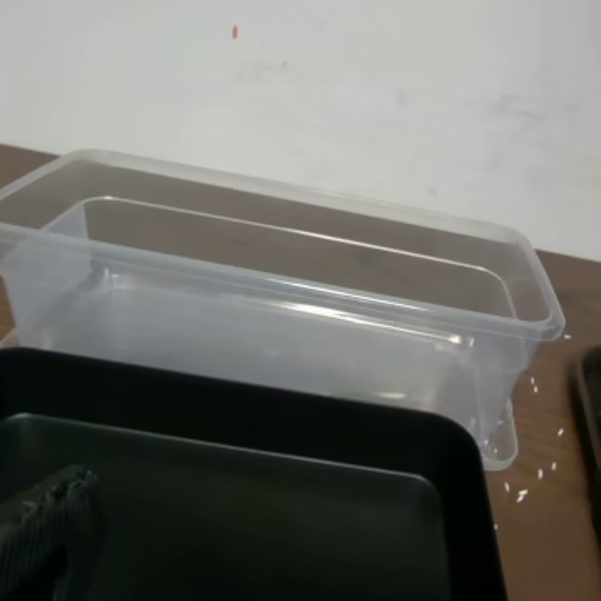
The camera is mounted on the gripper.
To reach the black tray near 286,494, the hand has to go left.
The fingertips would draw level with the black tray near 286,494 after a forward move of 14.0 cm.
